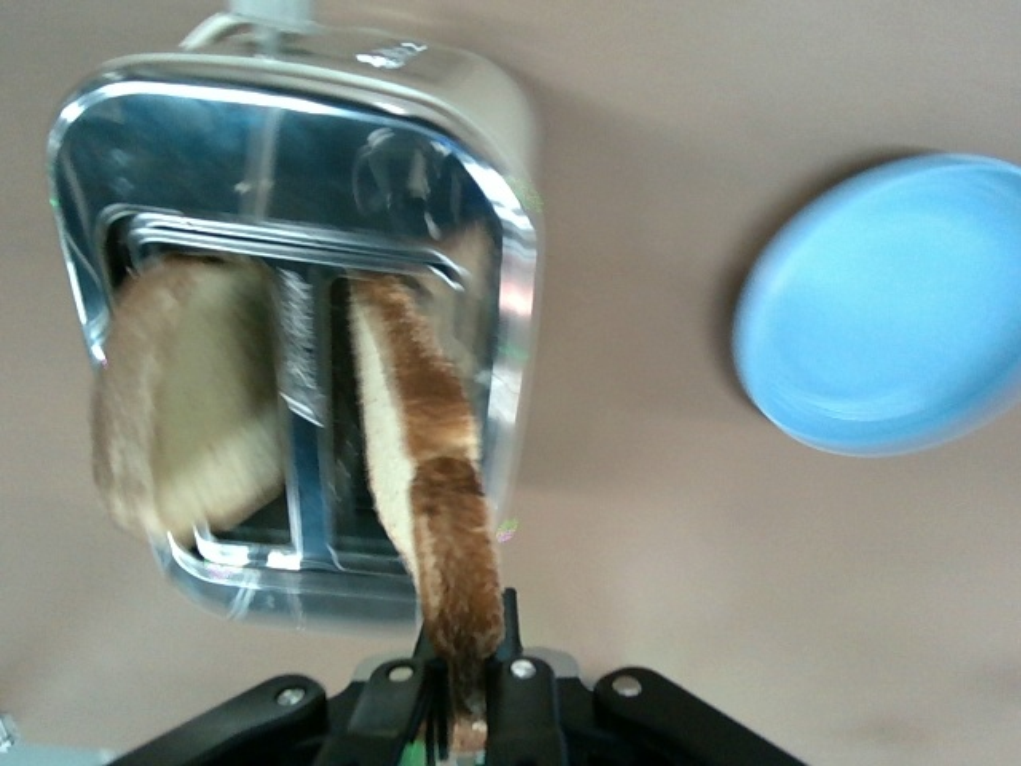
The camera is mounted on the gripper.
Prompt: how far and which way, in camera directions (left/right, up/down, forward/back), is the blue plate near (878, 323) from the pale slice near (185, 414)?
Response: right 343 millimetres, up 51 millimetres, forward 201 millimetres

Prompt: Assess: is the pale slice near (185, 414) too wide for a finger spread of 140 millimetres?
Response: nope

